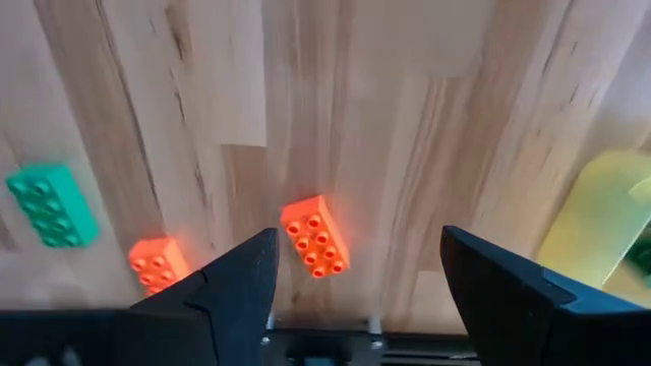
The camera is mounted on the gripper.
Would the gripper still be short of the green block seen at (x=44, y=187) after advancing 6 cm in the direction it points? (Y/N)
Y
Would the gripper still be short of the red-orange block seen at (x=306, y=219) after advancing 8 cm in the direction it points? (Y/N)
Y
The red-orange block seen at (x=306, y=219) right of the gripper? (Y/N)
N
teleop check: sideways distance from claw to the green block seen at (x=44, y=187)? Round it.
left: 21 cm
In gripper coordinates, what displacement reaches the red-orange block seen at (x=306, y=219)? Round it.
left: 3 cm; down: 5 cm; forward: 12 cm
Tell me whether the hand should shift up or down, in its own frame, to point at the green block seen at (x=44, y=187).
down
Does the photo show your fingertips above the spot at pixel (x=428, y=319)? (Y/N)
Y
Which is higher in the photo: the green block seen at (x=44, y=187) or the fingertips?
the green block seen at (x=44, y=187)
